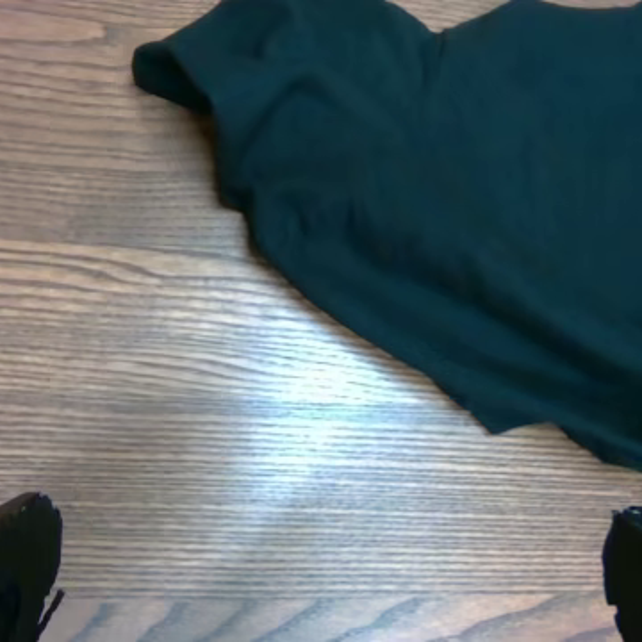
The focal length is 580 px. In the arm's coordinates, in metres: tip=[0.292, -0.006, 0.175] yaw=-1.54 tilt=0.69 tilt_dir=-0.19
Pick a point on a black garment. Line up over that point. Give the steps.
Black garment: at (575, 195)
Spot straight below the gripper: (261, 475)
Offset right in the image ≈ 0.175 m
Offset up in the image ≈ 0.158 m
Image right, in the arm's axes = (cos(yaw), sin(yaw)) = (cos(-1.54), sin(-1.54)) = (0.031, -1.000)
Image up, in the arm's axes = (-sin(yaw), cos(yaw)) = (1.000, 0.031)
Move = offset right · image right + offset up · image up = 0.175 · (0.031, -1.000) + 0.158 · (1.000, 0.031) = (0.163, -0.170) m
Target = tip + move = (0.292, -0.006) + (0.163, -0.170) = (0.455, -0.176) m
Length of the move = √(0.163² + (-0.170)²) = 0.236 m
Lined up before moving (within 0.02 m)? 0.236 ≥ 0.02, so no
